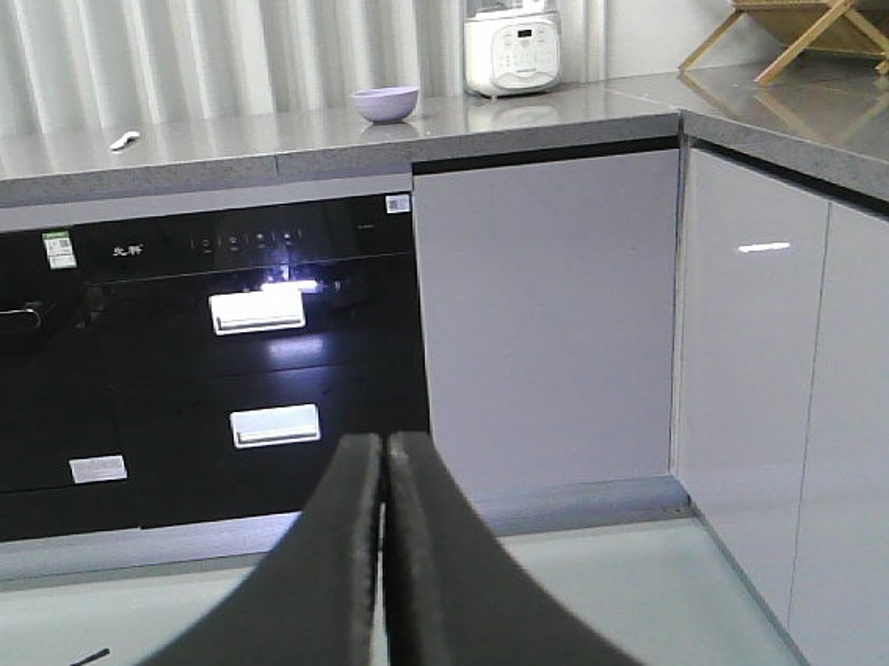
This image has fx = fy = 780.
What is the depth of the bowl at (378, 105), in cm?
153.4
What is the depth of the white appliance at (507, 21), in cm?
167.9
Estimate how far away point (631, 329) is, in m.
1.459
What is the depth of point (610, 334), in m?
1.460
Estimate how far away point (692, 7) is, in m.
1.863
